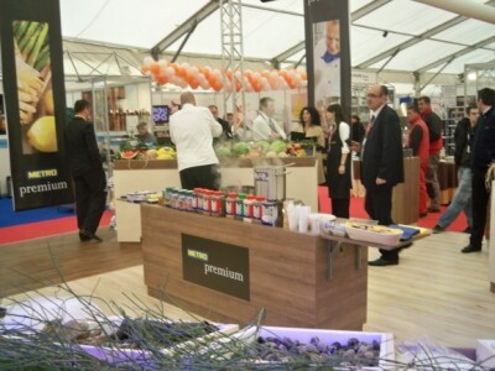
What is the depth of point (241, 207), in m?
3.688
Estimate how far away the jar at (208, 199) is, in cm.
389.8
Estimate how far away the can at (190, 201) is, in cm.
412.8
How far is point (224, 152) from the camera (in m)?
5.952
